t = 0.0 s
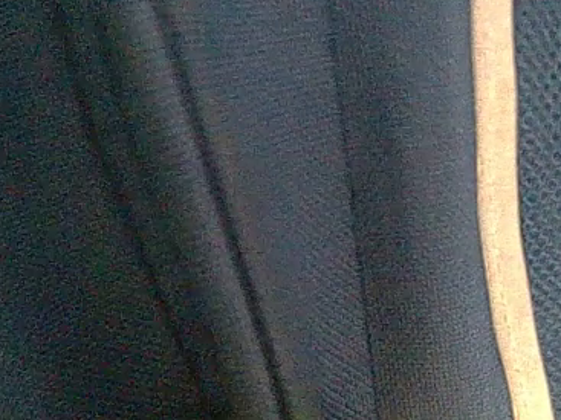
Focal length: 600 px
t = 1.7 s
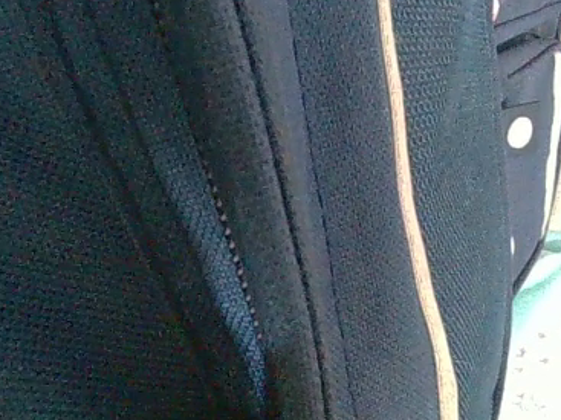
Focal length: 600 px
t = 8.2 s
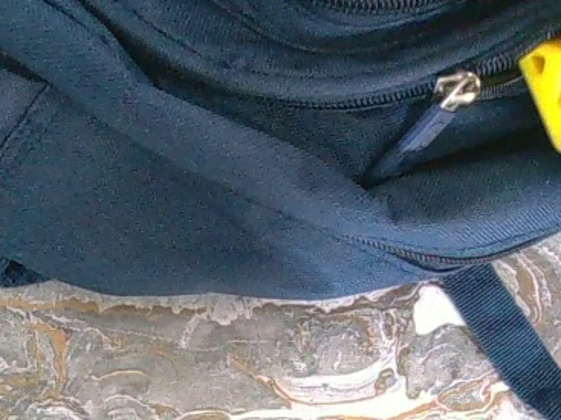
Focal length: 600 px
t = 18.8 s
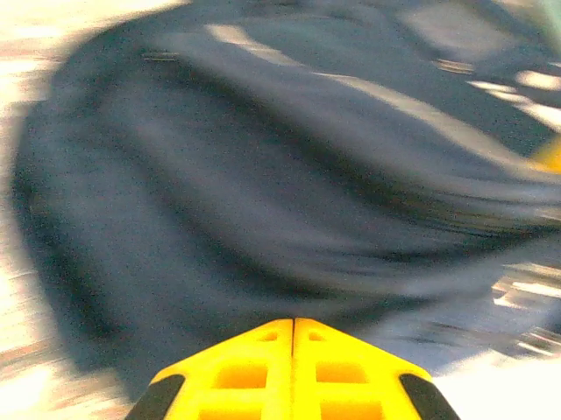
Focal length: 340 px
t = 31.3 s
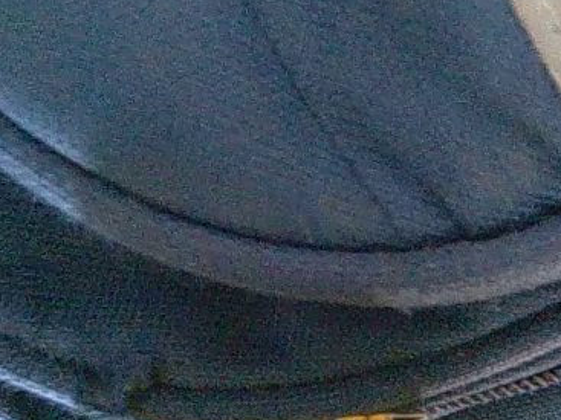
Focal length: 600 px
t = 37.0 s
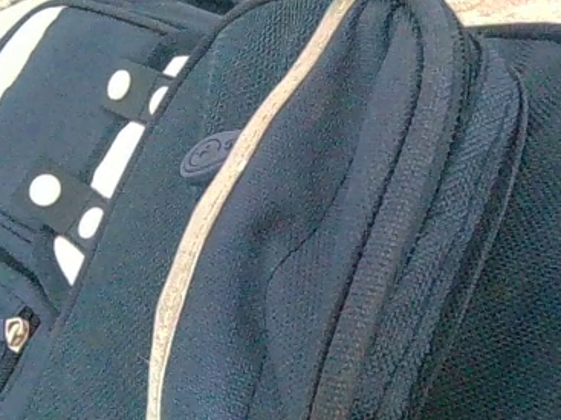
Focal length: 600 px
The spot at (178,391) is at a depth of 111 millimeters.
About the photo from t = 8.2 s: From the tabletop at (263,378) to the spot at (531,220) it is 101 millimeters.
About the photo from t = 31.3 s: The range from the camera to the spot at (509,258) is 64 millimeters.
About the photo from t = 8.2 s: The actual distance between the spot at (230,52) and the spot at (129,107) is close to 31 millimeters.
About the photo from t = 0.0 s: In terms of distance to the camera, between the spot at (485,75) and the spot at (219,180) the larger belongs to the spot at (485,75).
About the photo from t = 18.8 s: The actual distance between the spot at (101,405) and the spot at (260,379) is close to 178 millimeters.
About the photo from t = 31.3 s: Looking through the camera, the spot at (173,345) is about 78 millimeters away.
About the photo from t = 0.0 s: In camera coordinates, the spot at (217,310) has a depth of 67 millimeters.
